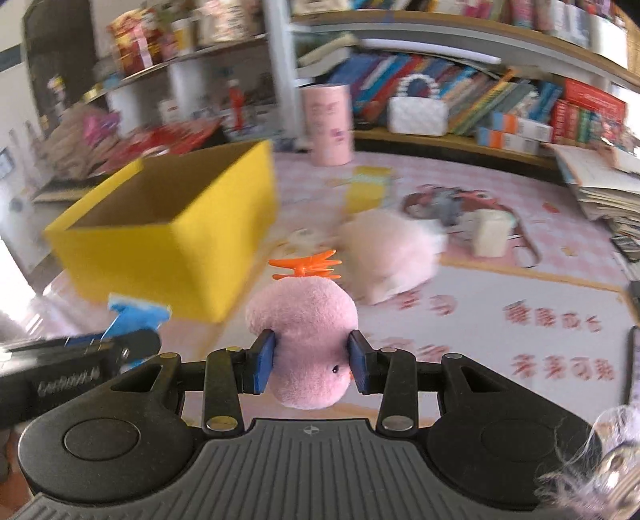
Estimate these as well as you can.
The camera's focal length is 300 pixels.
Out of pixel 190,54 and pixel 194,211, the one further from the camera is pixel 190,54.
The distance between the lens and pixel 124,192 is 0.403 m.
Taking depth into account, pixel 125,383 and pixel 194,211 are 0.186 m apart.
The depth offset of pixel 159,93 relative to pixel 371,218 is 0.746 m.
Looking through the camera, pixel 125,383 is about 0.069 m away.
Taking depth into account, pixel 81,274 and pixel 124,192 are 0.172 m apart.
Pixel 81,274 is at a depth of 0.290 m.
